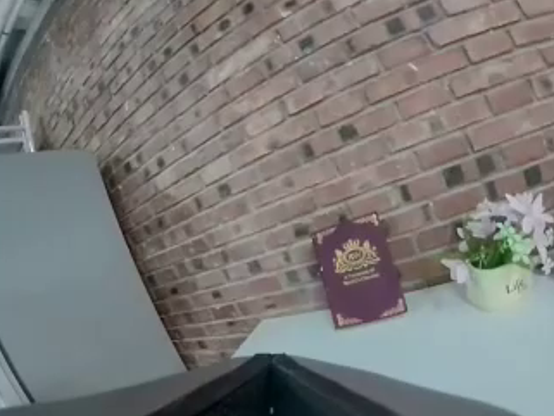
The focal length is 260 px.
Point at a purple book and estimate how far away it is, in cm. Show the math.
Pixel: (361, 278)
Edge pixels: (345, 221), (371, 319)
Span in pixels = √((371 - 345)² + (319 - 221)²) = 101 px
Physical span ≈ 21.6 cm
Depth = focal length · physical span / span in pixels = 260 · 21.6 / 101 = 55.6 cm
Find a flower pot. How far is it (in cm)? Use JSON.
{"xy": [503, 289], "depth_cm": 34.6}
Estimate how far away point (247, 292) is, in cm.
77.0
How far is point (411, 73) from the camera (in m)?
0.470
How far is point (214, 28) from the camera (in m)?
0.611
